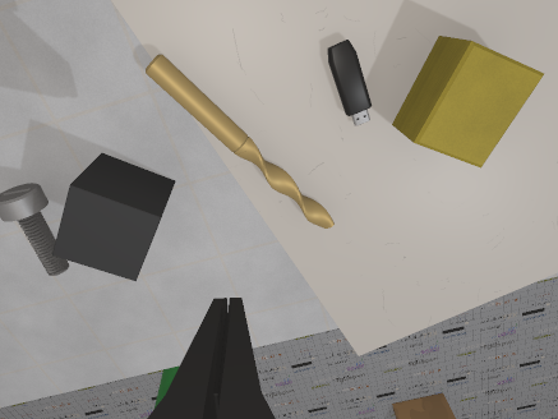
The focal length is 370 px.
What depth would a depth sensor at the camera report for the block at pixel (465,100)? Reply in plain English.
The depth is 0.160m.
Report the depth value at the cube at pixel (113,216). Reply in plain English.
Close to 0.166m.
I want to know how far the block at pixel (465,100) is from the plug at pixel (350,81). Reply in plain English.
Roughly 0.050m.
Which of the spot at (207,284) and the spot at (498,392) is at the greater distance from the camera? Reply in plain English.
I think the spot at (498,392).
Checking: how far is the bolt at pixel (28,215) from the cube at pixel (113,216)? Reply in plain English.
Estimated: 0.055m.
